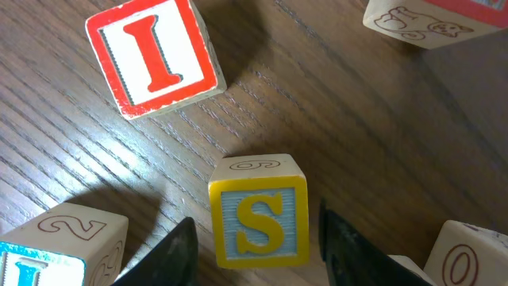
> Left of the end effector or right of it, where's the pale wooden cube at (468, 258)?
Right
